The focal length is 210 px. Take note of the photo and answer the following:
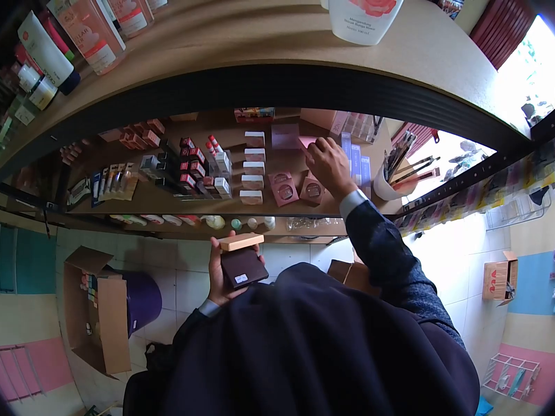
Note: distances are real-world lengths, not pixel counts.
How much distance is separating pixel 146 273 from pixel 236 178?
1.289m

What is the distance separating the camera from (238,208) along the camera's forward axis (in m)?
0.509

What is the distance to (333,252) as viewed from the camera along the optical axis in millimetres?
1268

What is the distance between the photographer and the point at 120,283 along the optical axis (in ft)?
2.433

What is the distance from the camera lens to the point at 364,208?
1.255 ft

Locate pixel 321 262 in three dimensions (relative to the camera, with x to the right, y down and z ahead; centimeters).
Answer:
(27.5, 34.0, 129.6)

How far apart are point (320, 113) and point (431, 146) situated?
81.2cm

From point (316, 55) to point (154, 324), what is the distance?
1708mm

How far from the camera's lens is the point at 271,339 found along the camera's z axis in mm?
205

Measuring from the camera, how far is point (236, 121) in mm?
559

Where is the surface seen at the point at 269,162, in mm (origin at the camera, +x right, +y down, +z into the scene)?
(-21, -116, 533)

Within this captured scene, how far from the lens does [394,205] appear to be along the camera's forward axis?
1.653 ft

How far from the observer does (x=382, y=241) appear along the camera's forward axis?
1.126ft

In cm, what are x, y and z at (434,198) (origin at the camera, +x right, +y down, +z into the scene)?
(33.8, -2.3, 36.9)

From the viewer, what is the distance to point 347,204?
0.406 m

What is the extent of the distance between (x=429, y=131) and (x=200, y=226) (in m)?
1.269

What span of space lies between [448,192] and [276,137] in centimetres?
43.6
